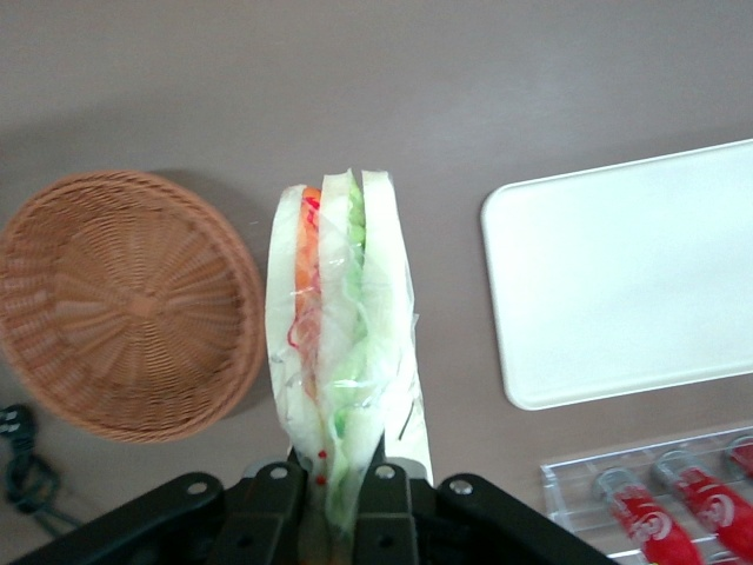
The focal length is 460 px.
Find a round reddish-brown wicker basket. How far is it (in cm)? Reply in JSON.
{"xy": [132, 303], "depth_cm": 51.3}
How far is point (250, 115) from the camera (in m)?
0.483
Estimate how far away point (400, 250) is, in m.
0.170
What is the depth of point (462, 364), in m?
0.539
